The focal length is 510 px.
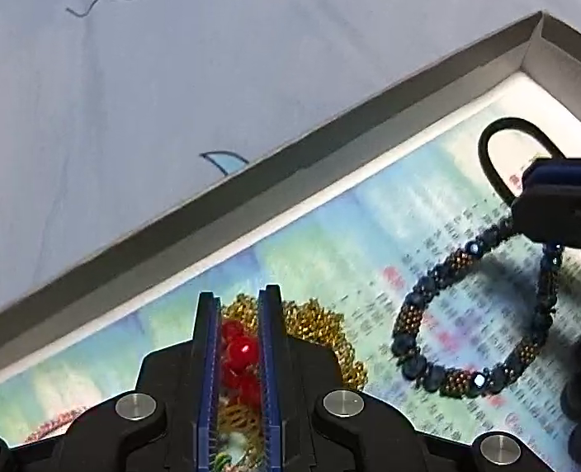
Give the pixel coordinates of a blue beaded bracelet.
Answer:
(474,331)

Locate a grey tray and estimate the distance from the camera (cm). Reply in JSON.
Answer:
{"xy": [326, 166], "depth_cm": 16.2}

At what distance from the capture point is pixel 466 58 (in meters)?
0.175

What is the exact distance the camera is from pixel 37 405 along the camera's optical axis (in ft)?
0.430

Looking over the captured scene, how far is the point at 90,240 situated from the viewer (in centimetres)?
16.6

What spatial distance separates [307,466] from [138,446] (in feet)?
0.088

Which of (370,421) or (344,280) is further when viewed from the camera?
(344,280)

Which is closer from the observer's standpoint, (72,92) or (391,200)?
(391,200)

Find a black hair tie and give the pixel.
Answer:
(507,141)

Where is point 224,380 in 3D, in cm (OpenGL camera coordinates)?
(-1.7, -4.0, -13.6)

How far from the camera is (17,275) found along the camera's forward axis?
6.17 inches

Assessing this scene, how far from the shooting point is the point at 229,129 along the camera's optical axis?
194mm

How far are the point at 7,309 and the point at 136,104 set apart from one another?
11.0 cm

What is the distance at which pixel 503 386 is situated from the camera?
14.2 cm

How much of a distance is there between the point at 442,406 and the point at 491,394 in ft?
0.054

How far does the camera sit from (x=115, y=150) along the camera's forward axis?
18.6 cm

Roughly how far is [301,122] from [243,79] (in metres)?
0.034

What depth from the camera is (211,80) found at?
20.7 cm

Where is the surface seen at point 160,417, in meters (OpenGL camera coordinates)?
(-0.021, -0.030, -0.078)

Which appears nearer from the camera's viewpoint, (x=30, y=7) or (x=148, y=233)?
(x=148, y=233)

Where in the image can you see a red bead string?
(239, 351)
